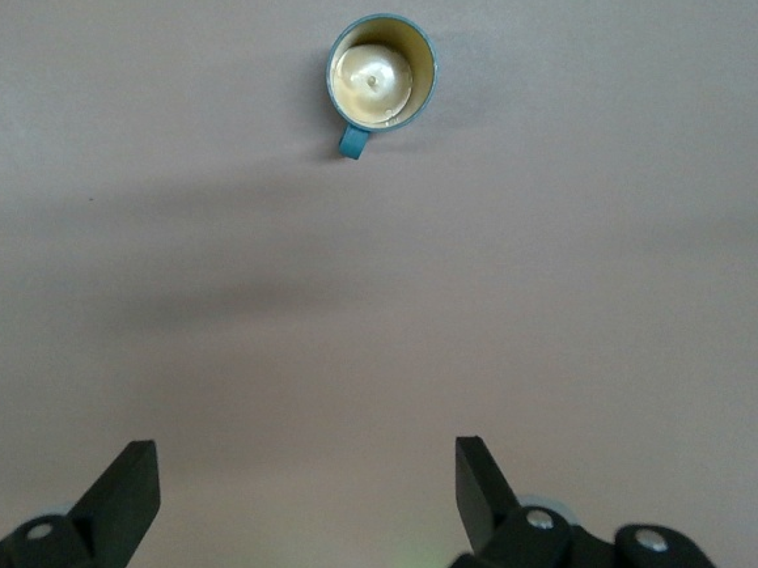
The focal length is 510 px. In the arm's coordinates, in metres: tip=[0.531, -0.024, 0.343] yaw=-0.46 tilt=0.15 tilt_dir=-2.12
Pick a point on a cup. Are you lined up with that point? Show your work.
Cup: at (381, 63)
Going straight down, the gripper lands at: (331, 229)
Gap right in the picture ≈ 0.048 m
Gap up in the picture ≈ 0.152 m
Picture right, in the arm's axes = (cos(yaw), sin(yaw)) = (cos(-0.46), sin(-0.46)) = (0.896, -0.444)
Picture up, in the arm's axes = (-sin(yaw), cos(yaw)) = (0.444, 0.896)
Move = gap right × picture right + gap up × picture up = 0.048 × (0.896, -0.444) + 0.152 × (0.444, 0.896) = (0.110, 0.115) m
Target = tip + move = (0.531, -0.024) + (0.110, 0.115) = (0.641, 0.091) m
Length of the move = √(0.110² + 0.115²) = 0.159 m
Lined up (within 0.02 m)? 0.159 ≥ 0.02, so no
